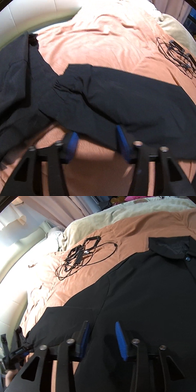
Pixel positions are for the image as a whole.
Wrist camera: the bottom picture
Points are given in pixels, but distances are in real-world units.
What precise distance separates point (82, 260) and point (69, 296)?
219 millimetres

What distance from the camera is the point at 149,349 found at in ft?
0.20

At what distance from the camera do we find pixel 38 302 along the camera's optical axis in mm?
498

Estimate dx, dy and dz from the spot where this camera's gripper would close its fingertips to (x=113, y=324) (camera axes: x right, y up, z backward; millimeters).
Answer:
(18, -5, -20)

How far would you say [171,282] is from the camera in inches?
4.84

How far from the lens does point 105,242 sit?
1.377 feet

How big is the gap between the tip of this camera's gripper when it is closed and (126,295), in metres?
0.07

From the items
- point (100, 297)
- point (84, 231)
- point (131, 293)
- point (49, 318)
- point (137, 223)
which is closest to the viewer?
point (131, 293)

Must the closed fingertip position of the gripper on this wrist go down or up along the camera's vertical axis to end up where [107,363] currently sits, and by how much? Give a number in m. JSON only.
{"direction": "down", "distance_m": 0.052}

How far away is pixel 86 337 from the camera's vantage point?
0.279 ft

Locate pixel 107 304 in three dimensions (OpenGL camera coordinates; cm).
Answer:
(1.8, -2.0, -17.8)

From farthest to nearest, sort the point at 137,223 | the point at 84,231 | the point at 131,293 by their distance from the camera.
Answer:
1. the point at 84,231
2. the point at 137,223
3. the point at 131,293

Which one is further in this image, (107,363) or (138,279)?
(138,279)

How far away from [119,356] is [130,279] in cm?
14.5

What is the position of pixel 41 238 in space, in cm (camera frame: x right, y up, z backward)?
(-80.9, 79.1, -95.4)

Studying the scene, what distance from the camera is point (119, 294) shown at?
0.566ft

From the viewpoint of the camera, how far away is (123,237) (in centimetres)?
36.8

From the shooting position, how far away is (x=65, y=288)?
0.38 meters

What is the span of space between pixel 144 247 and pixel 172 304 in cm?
23.4

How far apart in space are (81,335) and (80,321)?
0.335 feet

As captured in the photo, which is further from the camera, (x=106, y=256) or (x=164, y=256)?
(x=106, y=256)

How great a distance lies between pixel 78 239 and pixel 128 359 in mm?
790

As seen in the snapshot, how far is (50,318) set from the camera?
245 mm

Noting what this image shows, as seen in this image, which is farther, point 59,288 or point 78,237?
point 78,237

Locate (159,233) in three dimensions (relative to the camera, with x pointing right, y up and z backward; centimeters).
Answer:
(24.8, 25.5, -25.5)

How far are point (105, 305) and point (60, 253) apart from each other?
0.61m

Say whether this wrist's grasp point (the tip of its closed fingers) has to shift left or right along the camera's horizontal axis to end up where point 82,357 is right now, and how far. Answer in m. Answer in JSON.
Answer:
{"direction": "left", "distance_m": 0.020}
